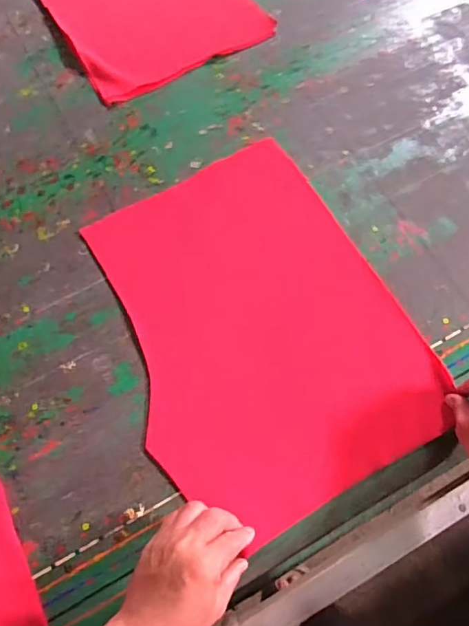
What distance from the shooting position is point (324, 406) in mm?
604

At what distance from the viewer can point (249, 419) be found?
600 millimetres

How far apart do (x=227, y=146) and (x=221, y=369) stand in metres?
0.348

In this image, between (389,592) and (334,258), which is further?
(389,592)

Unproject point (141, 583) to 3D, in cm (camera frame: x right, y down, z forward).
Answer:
(-8.7, 25.5, 43.6)

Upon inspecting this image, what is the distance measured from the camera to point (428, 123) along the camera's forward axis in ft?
2.464

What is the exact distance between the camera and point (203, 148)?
760 millimetres

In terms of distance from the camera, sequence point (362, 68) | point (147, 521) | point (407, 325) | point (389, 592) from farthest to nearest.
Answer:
point (389, 592) > point (362, 68) > point (407, 325) > point (147, 521)

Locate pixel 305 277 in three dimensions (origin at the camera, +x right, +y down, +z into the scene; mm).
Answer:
(98, -45, 666)

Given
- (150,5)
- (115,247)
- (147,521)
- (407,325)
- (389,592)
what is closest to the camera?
(147,521)

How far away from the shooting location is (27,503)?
0.551 meters

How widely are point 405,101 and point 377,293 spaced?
33.0cm

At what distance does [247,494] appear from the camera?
0.560 metres

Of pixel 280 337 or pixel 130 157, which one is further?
pixel 130 157

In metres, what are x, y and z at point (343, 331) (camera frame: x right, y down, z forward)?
(0.142, 0.026, 0.627)

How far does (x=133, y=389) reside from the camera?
60.5 centimetres

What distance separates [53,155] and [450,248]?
0.585 m

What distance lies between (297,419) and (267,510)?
0.118 m

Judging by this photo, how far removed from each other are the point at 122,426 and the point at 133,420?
0.045 ft

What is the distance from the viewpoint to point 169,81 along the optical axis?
0.812 m

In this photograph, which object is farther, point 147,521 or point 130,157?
point 130,157

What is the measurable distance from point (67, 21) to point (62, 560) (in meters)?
0.818

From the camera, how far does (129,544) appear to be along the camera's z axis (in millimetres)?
528
